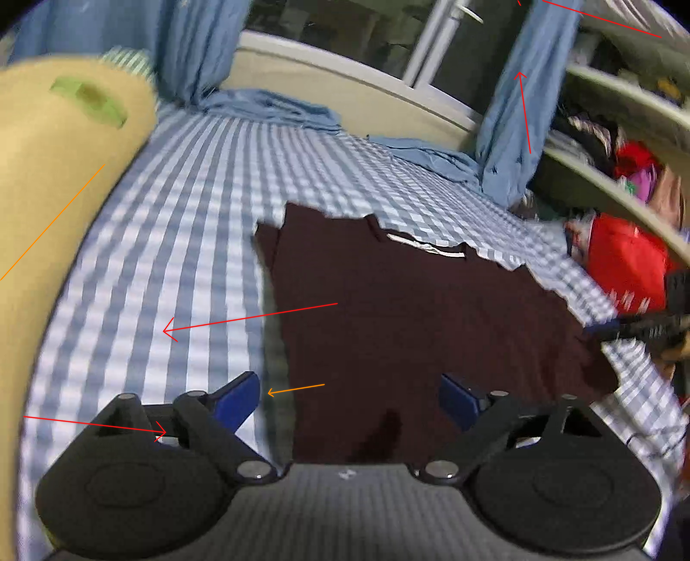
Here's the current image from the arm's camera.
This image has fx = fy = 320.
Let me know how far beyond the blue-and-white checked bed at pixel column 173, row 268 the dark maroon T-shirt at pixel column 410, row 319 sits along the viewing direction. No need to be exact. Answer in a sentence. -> The range offset of the dark maroon T-shirt at pixel column 410, row 319 beyond the blue-and-white checked bed at pixel column 173, row 268 is 45mm.
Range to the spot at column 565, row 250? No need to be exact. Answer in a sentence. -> The camera sees the spot at column 565, row 250 at a depth of 980mm.
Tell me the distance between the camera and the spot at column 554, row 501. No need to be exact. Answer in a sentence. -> The range from the camera to the spot at column 554, row 501 is 41mm.
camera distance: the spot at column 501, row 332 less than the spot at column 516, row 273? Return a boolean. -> true
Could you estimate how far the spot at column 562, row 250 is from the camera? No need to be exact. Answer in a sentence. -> The distance between the lens and the spot at column 562, row 250 is 976mm.
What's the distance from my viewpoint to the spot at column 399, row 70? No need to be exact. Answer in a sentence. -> From the lens, the spot at column 399, row 70 is about 1160mm away.
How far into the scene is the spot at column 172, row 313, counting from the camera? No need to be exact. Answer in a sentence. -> Seen from the camera, the spot at column 172, row 313 lies at a depth of 222mm.
